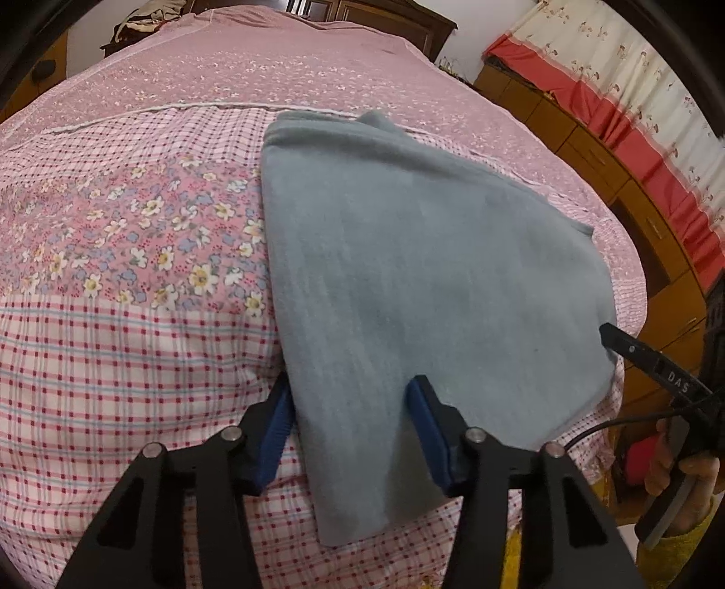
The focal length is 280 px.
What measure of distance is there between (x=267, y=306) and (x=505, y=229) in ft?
0.483

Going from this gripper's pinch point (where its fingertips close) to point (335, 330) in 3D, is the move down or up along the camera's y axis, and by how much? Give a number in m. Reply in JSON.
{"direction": "up", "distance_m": 0.028}

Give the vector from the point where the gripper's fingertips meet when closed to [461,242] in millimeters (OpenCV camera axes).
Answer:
(59, -70, 3)

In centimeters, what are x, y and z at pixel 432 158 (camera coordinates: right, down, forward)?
(5.1, -9.3, 14.7)

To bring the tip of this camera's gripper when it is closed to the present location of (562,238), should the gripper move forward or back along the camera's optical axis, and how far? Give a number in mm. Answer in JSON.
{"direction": "forward", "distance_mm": 32}

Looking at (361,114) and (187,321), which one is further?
(361,114)

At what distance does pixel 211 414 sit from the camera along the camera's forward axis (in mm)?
80

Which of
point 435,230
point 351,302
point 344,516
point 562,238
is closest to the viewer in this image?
point 344,516

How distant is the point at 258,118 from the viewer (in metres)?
0.139

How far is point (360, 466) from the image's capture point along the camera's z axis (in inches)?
3.23

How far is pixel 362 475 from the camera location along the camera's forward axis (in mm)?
81

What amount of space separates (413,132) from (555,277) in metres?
0.159

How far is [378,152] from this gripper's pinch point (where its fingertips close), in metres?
0.125

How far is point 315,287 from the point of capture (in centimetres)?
9.9

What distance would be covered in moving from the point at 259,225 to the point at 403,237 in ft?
0.208

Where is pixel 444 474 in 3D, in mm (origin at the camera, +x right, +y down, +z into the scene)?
(26, 45, 63)

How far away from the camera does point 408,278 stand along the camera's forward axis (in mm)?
113

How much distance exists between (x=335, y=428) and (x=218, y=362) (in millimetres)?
44

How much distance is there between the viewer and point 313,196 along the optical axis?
0.380 feet

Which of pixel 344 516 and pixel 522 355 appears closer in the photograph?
pixel 344 516

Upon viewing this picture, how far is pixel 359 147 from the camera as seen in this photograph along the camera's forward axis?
136 millimetres

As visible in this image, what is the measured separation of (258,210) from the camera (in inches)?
4.39

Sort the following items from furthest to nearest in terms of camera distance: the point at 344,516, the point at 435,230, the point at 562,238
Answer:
the point at 562,238
the point at 435,230
the point at 344,516

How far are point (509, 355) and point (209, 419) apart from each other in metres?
0.131

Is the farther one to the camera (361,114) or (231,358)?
(361,114)

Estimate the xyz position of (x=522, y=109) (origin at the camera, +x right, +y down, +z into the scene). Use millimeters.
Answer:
(1267, -1467, 1327)
